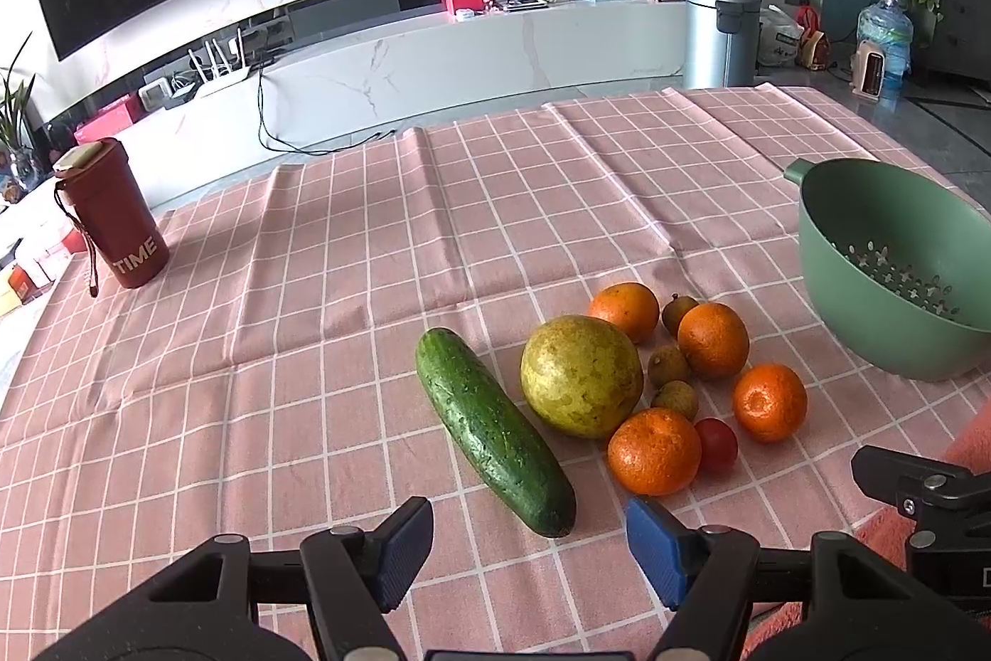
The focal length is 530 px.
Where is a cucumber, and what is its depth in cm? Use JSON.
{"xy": [491, 430], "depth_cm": 27.2}
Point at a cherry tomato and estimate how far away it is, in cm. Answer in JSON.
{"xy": [716, 443], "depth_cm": 27.2}
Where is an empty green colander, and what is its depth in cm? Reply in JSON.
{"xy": [916, 276], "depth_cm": 36.6}
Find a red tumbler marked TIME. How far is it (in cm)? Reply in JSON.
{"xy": [118, 218], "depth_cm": 40.4}
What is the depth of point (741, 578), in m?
0.080
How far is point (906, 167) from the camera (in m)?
0.499
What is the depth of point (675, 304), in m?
0.337
